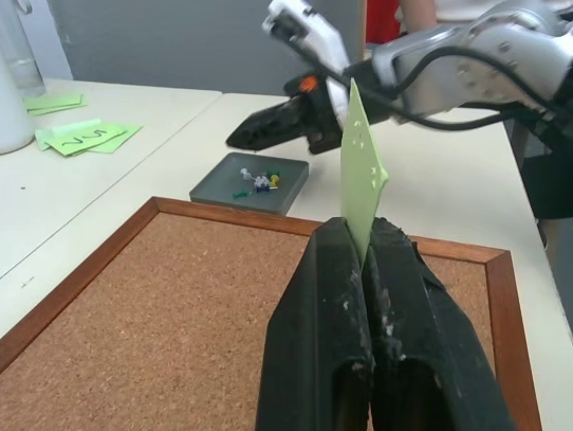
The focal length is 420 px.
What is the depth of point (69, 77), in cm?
84.8
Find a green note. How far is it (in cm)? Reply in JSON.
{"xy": [73, 143], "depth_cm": 49.8}
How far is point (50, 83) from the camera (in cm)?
69.9
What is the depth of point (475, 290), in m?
0.28
